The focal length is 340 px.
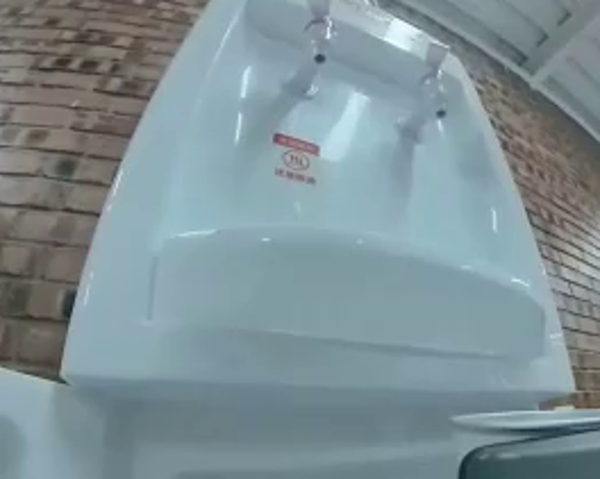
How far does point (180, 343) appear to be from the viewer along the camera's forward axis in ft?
0.438

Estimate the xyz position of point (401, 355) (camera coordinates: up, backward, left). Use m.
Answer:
(-0.055, -0.154, -0.048)

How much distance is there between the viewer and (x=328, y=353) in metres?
0.146

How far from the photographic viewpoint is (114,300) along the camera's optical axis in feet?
0.450

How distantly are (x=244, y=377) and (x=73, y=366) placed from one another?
6.7cm

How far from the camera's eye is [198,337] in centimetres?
13.6

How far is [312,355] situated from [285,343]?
0.013m

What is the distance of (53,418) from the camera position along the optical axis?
0.108 m

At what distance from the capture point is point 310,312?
0.146m

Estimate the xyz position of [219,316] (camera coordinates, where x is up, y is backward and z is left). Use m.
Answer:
(-0.031, -0.140, 0.034)

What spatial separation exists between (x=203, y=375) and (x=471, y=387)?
13.8 centimetres

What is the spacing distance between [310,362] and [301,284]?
34 millimetres

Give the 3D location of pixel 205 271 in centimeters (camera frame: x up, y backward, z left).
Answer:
(-1.3, -14.7, 4.0)

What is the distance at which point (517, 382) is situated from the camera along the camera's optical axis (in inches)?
6.73

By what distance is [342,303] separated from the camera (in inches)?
5.93

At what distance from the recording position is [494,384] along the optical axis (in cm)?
16.5
